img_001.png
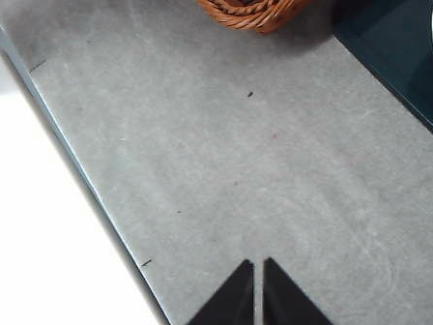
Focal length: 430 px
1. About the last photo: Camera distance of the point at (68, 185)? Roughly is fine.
388 millimeters
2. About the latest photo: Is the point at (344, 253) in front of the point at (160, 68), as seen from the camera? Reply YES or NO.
YES
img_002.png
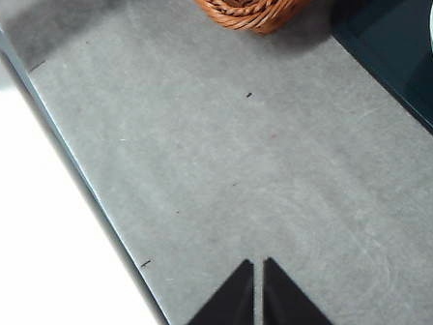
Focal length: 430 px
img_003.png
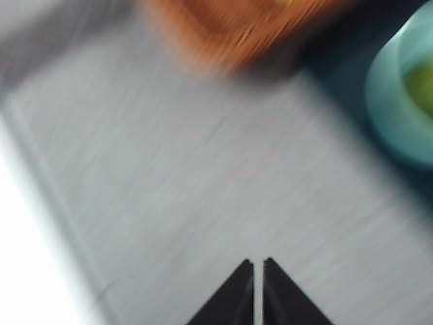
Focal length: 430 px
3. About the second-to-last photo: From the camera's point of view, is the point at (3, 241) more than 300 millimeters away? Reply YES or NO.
YES
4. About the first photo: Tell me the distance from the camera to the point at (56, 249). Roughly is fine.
373 millimeters
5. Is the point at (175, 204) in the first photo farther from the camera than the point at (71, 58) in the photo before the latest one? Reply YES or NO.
NO
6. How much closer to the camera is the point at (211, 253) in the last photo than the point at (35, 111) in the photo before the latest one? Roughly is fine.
70 millimeters
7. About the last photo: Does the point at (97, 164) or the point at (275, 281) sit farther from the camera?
the point at (97, 164)
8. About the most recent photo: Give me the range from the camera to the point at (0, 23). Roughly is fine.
495 millimeters
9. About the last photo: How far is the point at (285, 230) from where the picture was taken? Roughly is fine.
347 millimeters
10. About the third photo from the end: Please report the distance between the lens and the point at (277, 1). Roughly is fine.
311 millimeters
